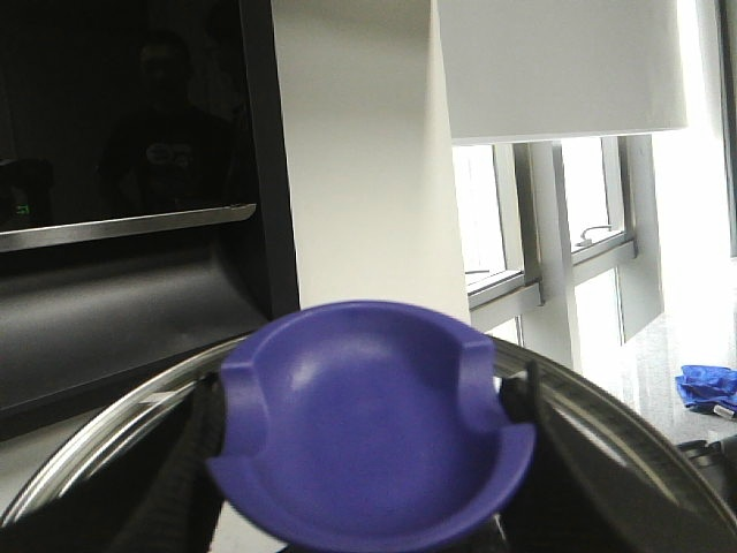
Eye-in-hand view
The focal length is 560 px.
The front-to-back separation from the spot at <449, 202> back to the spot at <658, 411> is 16 cm.
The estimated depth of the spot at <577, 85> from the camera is 137 cm.
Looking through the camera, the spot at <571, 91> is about 134 cm away.
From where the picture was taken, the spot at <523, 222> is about 165 cm away.
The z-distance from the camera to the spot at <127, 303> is 44 cm.
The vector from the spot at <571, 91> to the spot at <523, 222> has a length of 43 cm.
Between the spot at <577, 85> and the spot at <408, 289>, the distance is 90 cm.
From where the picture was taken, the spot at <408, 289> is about 73 cm away.
